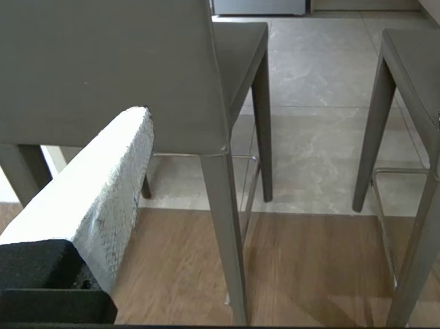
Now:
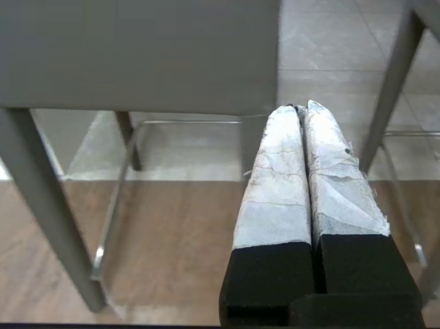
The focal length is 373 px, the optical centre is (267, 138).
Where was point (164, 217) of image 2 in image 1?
[166, 242]
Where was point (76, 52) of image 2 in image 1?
[64, 103]
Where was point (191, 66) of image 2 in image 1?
[152, 114]
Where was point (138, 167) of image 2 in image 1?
[148, 195]
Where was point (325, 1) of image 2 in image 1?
[341, 40]
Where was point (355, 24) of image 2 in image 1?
[368, 62]
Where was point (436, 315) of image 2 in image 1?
out of view
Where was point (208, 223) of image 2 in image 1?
[205, 249]
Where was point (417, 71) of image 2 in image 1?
hidden
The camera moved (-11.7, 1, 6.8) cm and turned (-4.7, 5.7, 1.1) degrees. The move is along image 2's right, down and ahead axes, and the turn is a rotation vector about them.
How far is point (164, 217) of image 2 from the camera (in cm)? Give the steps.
Same point in image 1: (166, 242)
Lens distortion: small
With the camera's turn undone = (166, 242) rotated by (4.7, -5.7, -1.1) degrees = (129, 215)
Parallax in x = 129 - 164 = -35 px
Pixels from centre = 129 - 267 = -138 px
Depth = (focal length · move right - pixels from centre · move ahead) / parallax = (373 · (-11.7) - (-138) · 6.8) / (-35) = (-4364.1 - (-938.4)) / (-35) = -3425.7 / (-35) = 97.9 cm
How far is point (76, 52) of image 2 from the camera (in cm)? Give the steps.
Same point in image 1: (64, 103)
Lens distortion: small
With the camera's turn undone = (64, 103) rotated by (4.7, -5.7, -1.1) degrees = (9, 73)
Parallax in x = 9 - 76 = -67 px
Pixels from centre = 9 - 267 = -258 px
Depth = (focal length · move right - pixels from centre · move ahead) / parallax = (373 · (-11.7) - (-258) · 6.8) / (-67) = (-4364.1 - (-1754.4)) / (-67) = -2609.7 / (-67) = 39.0 cm
